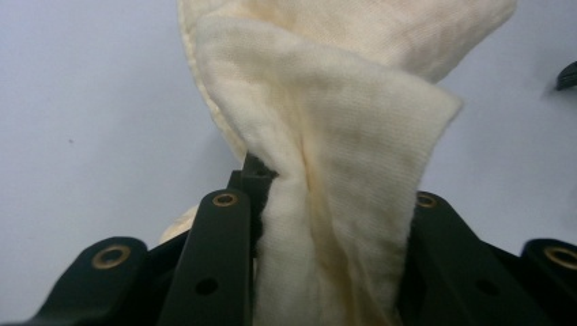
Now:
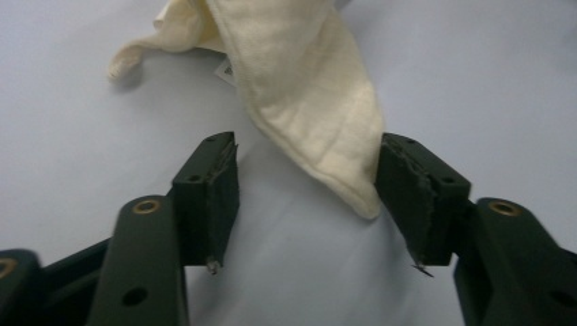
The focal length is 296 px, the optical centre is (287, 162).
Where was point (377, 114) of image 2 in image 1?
hidden
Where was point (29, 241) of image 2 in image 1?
out of view
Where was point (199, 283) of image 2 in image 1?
out of view
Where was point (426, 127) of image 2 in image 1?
hidden
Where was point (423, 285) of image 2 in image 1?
out of view
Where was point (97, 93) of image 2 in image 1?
hidden
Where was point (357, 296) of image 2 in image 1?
out of view
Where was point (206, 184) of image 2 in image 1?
on the gripper
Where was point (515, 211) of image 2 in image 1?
on the gripper
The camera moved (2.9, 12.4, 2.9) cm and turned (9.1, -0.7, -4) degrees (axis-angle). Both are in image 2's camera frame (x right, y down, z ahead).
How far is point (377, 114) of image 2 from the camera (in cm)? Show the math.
Match in image 1: hidden, so can't triangulate
Estimated depth ≈ 10.0 cm
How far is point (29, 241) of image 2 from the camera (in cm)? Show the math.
Match in image 1: out of view, so can't triangulate
Estimated depth ≈ 9.4 cm
